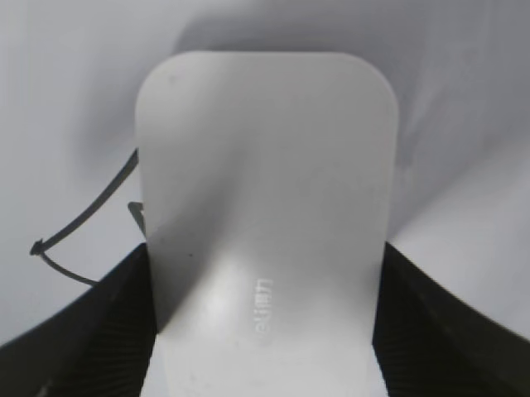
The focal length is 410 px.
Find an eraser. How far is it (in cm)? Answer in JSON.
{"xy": [266, 208], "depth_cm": 10.0}
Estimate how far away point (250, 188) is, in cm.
9.9
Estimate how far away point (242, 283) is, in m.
0.105
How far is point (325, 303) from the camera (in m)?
0.107
